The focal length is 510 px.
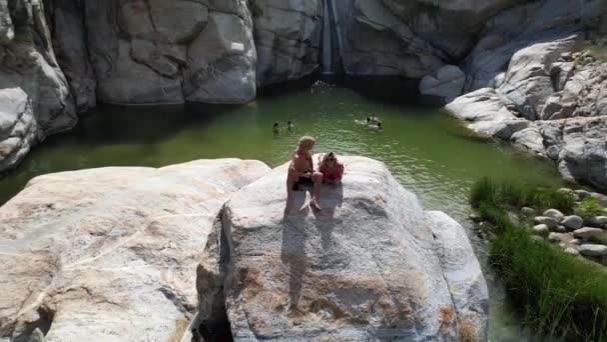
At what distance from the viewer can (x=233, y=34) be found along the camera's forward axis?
2653 cm

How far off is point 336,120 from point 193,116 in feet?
22.6

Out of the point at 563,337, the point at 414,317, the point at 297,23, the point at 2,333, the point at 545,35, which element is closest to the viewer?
the point at 414,317

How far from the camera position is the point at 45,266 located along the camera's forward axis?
8398 mm

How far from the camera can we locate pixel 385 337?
616 centimetres

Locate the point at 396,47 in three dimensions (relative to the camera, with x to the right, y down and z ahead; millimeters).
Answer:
(6422, -8483, 34781)

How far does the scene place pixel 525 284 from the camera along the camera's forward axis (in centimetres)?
1004

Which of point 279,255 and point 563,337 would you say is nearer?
point 279,255

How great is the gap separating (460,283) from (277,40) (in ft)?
84.5

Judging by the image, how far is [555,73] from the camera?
22.3 m

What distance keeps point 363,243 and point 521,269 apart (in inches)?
204

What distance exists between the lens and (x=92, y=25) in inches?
1011

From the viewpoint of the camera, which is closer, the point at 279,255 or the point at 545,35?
the point at 279,255

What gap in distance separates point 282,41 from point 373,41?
295 inches

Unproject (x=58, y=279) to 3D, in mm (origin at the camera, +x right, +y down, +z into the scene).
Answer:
(-3909, 1728, 8062)

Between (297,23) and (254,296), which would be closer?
(254,296)

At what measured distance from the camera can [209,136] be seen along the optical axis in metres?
21.4

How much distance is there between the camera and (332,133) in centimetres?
2270

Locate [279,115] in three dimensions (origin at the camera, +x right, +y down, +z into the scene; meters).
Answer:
(-1.22, -2.76, 25.20)

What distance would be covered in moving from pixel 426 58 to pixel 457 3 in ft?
14.0

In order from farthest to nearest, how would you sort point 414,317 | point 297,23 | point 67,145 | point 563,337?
point 297,23
point 67,145
point 563,337
point 414,317

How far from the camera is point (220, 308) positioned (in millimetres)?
7148

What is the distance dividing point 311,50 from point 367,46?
3.98 metres
